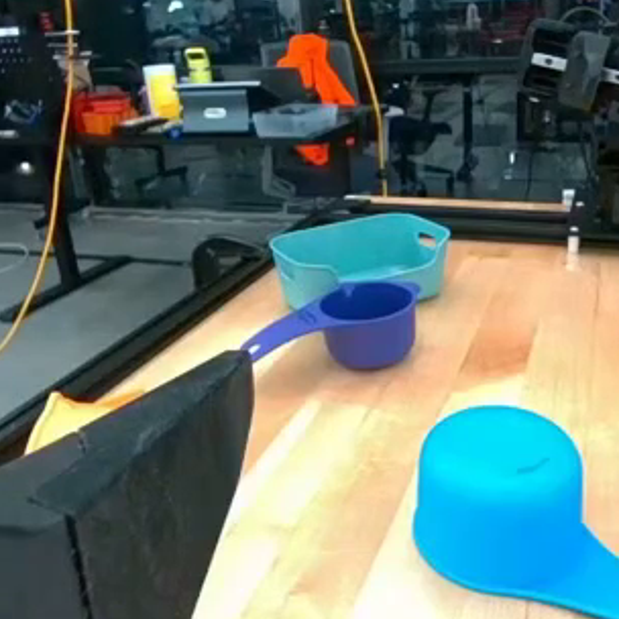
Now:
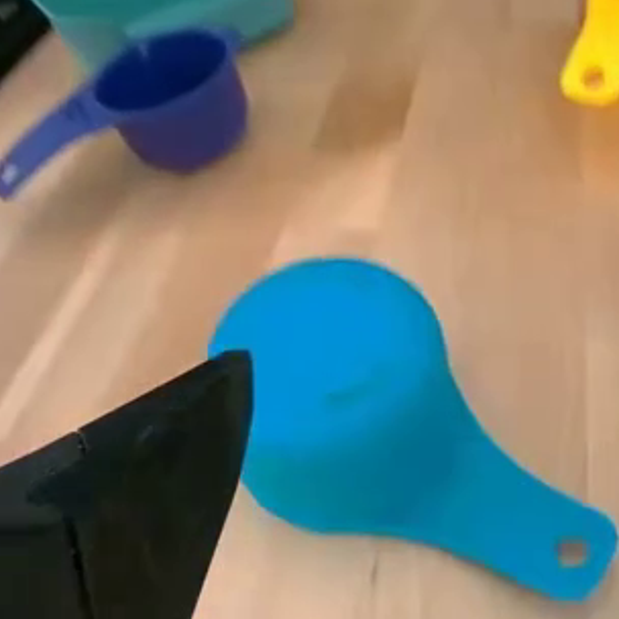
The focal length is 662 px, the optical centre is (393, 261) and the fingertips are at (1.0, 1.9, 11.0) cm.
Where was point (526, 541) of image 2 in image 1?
out of view
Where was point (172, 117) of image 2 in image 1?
[374, 328]
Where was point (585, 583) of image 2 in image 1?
out of view
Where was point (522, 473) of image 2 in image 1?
out of view
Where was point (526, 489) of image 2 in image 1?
out of view
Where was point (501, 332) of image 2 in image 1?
[609, 491]
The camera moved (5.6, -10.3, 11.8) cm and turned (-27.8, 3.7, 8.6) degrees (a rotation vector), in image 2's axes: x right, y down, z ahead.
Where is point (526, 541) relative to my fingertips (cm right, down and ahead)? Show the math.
In image 1: out of view, so can't triangulate
Depth by eye ≈ 20.2 cm
Right of the camera = (x - centre x) · depth / focal length = (526 - 393) · 20.2 / 662 = 4.1 cm
Down from the camera = (y - centre y) · depth / focal length = (541 - 261) · 20.2 / 662 = 8.5 cm
Offset = (right, down, depth) - fingertips = (4.1, 8.5, 20.2) - (1.0, 1.9, 11.0) = (3.1, 6.6, 9.2) cm
Between the fingers? no
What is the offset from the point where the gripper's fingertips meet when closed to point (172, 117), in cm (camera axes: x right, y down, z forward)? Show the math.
In image 1: (374, 328)
Lens distortion: small
Without the rotation = (374, 328) rotated by (27.8, -3.7, -8.6) degrees = (313, 0)
Shift in x = 313 - 172 = 141 px
Pixels from centre = 313 - 393 = -80 px
Depth = (focal length · move right - pixels from centre · move ahead) / shift = (662 · 5.6 - (-80) · 11.8) / 141 = (3707.2 - (-944)) / 141 = 4651.2 / 141 = 33.0 cm
Right of the camera = (x - centre x) · depth / focal length = (172 - 393) · 33.0 / 662 = -11.0 cm
Down from the camera = (y - centre y) · depth / focal length = (117 - 261) · 33.0 / 662 = -7.2 cm
Offset = (right, down, depth) - fingertips = (-11.0, -7.2, 33.0) - (1.0, 1.9, 11.0) = (-12.0, -9.1, 22.0) cm
Between the fingers? no
